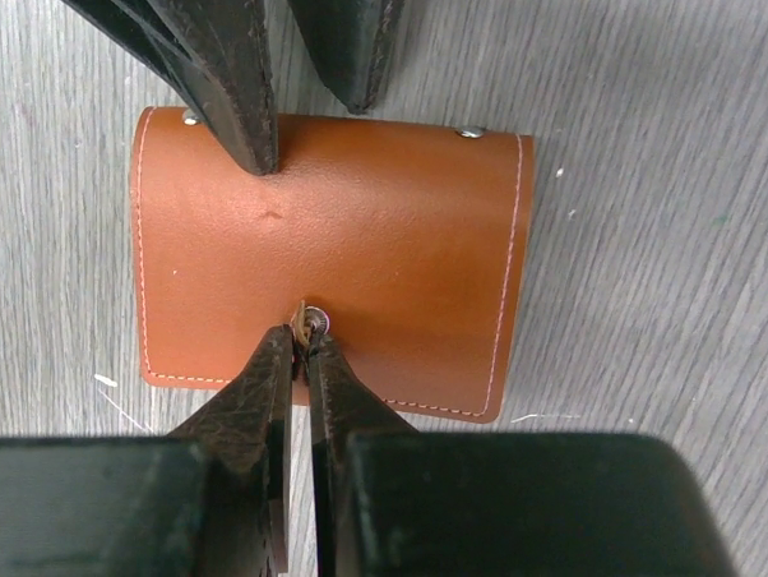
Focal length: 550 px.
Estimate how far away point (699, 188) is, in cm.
14.2
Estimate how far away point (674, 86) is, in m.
0.135
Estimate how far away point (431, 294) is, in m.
0.142
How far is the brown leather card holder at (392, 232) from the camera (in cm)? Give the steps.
Actual span ≈ 10.3 cm
Edge pixels: (133, 241), (520, 281)
Span in pixels = √((520 − 133)² + (281 − 241)²) = 389 px
Depth = focal length × actual span ÷ span in pixels = 550 × 10.3 ÷ 389 = 14.6 cm
